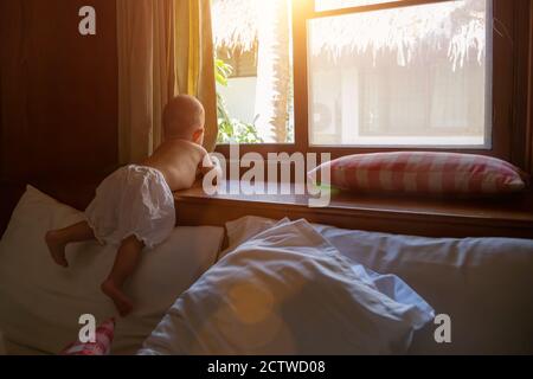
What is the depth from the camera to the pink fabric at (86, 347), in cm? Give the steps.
Edge pixels: (64, 354), (114, 319)
Actual size across the line of sight ≈ 11.8 cm
Size in the image = √((114 − 64)² + (354 − 319)²) = 61 px
Focal length ≈ 480 px
Depth = focal length × actual size / size in the image = 480 × 11.8 / 61 = 92.9 cm
